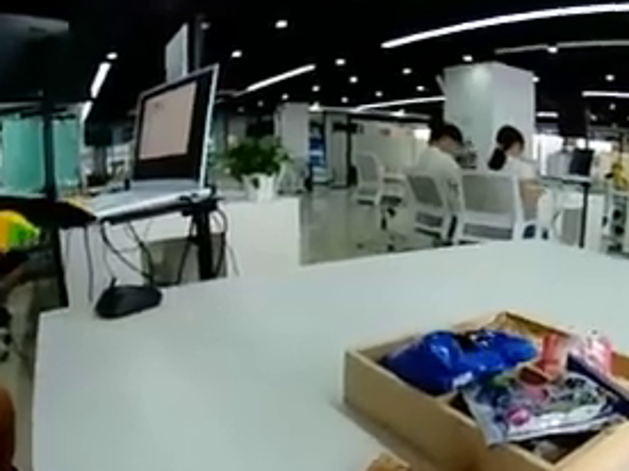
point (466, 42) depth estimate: 16.8ft.
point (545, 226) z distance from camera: 10.8ft.
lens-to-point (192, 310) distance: 2.1ft.
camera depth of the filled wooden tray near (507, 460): 0.8ft.
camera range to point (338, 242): 15.0ft.
